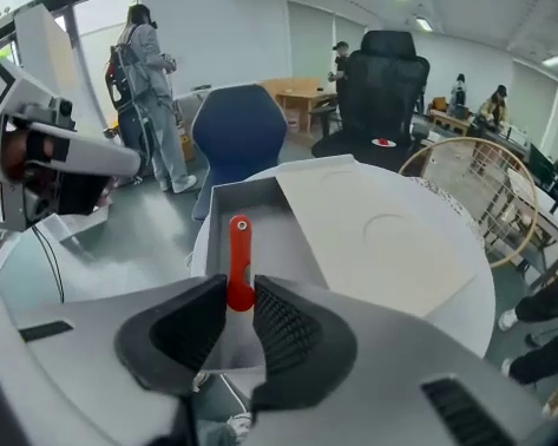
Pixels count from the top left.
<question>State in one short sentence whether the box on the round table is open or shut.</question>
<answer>The box is open.</answer>
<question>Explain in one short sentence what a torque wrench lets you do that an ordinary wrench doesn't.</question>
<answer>It lets you tighten a bolt or nut to a specific torque.</answer>
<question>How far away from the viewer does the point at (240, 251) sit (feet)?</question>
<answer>0.3 feet</answer>
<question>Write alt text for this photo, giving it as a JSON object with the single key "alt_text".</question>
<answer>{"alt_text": "A gripper holds a red object above an open grey box on a round white table, with chairs and people in a bright room behind."}</answer>
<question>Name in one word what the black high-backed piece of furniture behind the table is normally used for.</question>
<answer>Sitting</answer>
